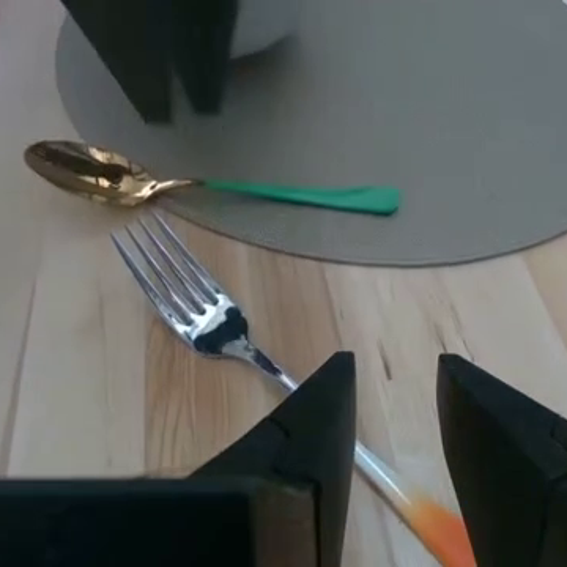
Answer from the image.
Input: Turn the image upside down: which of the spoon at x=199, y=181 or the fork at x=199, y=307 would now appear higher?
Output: the fork
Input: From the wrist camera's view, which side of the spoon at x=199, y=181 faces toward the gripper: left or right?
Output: right
